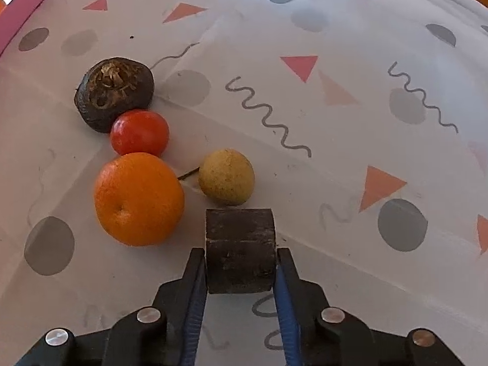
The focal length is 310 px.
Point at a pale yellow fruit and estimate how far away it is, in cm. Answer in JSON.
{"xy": [225, 176], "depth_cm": 13.9}
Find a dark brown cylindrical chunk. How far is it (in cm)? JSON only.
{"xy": [241, 242], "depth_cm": 11.1}
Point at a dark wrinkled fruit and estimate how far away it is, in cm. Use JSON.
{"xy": [113, 91], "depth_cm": 15.3}
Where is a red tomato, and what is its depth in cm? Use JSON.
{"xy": [140, 132], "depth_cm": 14.5}
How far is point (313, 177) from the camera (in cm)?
16.1
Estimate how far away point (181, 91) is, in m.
0.184
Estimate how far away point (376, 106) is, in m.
0.184
